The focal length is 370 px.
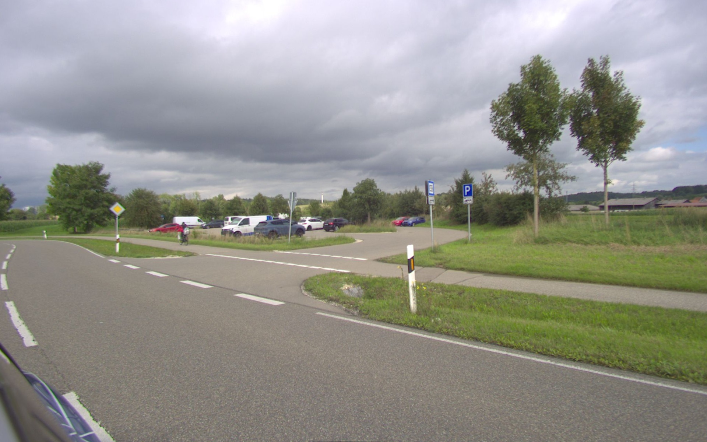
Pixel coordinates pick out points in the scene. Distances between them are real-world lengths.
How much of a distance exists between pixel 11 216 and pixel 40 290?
3152 inches

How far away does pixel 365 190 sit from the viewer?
127 ft

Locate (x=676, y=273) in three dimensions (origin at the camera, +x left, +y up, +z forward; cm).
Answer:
(-823, -131, 920)

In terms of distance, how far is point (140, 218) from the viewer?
2797 inches

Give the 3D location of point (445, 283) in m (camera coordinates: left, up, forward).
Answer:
(-2.53, -1.60, 9.55)

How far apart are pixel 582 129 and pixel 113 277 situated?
65.7ft

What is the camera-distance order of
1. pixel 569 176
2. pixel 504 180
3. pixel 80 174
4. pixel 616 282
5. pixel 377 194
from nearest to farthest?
pixel 616 282 → pixel 569 176 → pixel 504 180 → pixel 377 194 → pixel 80 174

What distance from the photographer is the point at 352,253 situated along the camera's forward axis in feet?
56.9

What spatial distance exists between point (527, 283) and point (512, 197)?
2002 centimetres

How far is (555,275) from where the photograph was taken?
1002cm

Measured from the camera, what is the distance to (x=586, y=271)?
9925 mm

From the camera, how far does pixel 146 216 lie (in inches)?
2817

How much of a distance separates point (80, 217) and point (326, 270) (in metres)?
58.8

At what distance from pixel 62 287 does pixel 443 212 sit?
51.1 metres

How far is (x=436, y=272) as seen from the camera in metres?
11.5

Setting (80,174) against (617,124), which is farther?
(80,174)

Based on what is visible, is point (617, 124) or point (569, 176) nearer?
point (617, 124)

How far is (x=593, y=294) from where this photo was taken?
786 centimetres

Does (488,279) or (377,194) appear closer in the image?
(488,279)

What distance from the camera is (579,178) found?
2298cm

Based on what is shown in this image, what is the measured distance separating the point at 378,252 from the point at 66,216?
57163 mm

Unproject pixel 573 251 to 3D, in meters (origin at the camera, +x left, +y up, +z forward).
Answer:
(-7.68, -1.03, 12.53)

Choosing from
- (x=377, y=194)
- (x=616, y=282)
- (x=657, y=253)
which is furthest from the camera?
(x=377, y=194)
